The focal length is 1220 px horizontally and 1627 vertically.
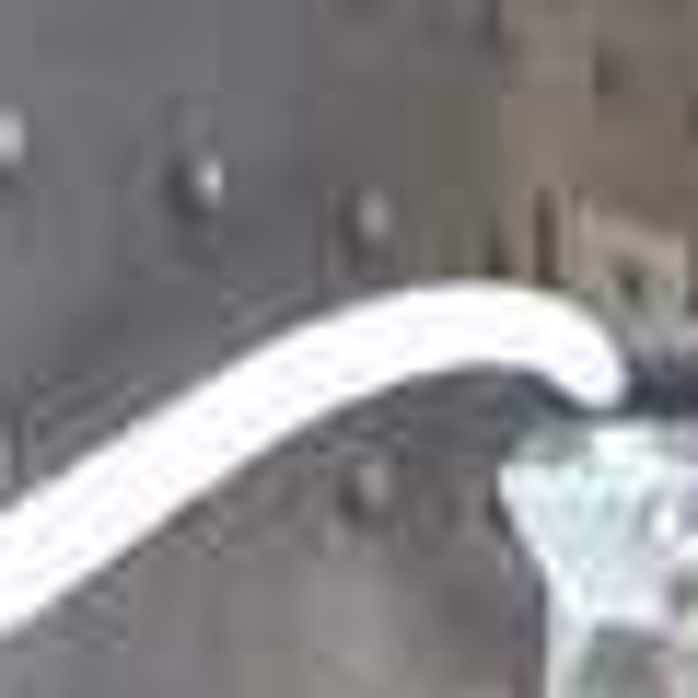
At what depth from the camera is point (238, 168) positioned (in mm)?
138

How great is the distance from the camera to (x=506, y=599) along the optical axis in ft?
0.529

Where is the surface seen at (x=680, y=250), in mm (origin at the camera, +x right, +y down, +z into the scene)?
(51, -12, 185)

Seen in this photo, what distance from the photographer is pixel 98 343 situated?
4.96 inches

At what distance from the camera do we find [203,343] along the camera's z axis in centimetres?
13.4

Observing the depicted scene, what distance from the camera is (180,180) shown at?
135 mm

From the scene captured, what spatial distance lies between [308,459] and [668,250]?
0.071 m

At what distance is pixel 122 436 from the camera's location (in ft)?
0.416

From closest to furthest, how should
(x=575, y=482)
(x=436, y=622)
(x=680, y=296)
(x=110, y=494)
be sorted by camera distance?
(x=110, y=494) < (x=575, y=482) < (x=436, y=622) < (x=680, y=296)

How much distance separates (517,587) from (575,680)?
13 millimetres

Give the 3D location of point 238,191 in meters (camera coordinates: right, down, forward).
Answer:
(-0.013, -0.013, 0.138)

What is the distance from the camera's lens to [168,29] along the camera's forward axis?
5.27 inches

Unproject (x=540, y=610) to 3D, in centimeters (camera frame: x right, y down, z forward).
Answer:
(2.7, 2.7, 16.5)

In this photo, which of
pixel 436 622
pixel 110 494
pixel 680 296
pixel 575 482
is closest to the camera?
pixel 110 494

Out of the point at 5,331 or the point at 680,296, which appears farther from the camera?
the point at 680,296

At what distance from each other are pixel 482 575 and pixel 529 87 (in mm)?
52

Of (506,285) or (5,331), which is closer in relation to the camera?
(5,331)

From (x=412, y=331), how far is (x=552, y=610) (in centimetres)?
5.4

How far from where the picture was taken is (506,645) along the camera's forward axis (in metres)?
0.161

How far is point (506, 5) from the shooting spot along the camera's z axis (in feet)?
0.554

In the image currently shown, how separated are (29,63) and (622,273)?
9.6cm

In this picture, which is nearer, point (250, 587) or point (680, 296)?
point (250, 587)
